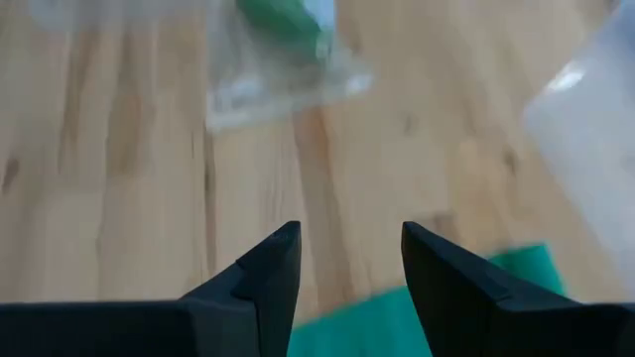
What's the distance from my viewpoint to the spot at [528, 214]?
293 mm or so.
How far away does the spot at [64, 62] sit from the point where this was shot?
That's 328 mm.
Which of the spot at [310, 70] or the spot at [429, 317] is the shorter distance from the camera?
Going with the spot at [429, 317].
Estimate how far from the lens the spot at [519, 219] is.
I'd estimate 291 mm.
Depth to the spot at [616, 175], please.
Close to 307 mm.
